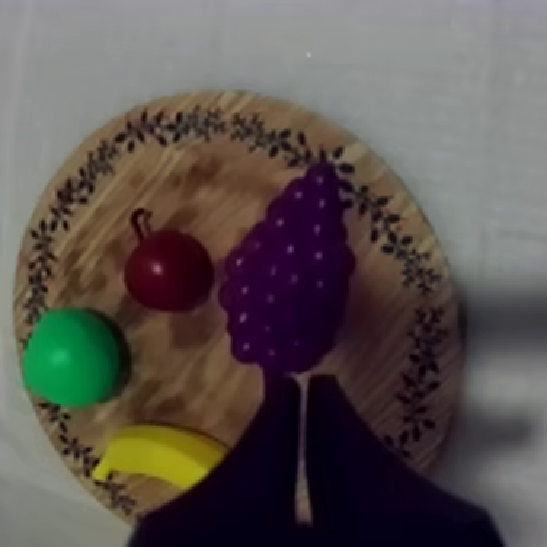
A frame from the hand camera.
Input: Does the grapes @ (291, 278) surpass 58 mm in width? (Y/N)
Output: Y
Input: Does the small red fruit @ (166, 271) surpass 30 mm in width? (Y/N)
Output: Y
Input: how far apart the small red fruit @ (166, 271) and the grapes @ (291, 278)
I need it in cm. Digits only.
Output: 8.0
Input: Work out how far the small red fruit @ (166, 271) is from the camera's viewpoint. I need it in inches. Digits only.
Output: 12.8
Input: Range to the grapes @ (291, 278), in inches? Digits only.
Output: 11.6
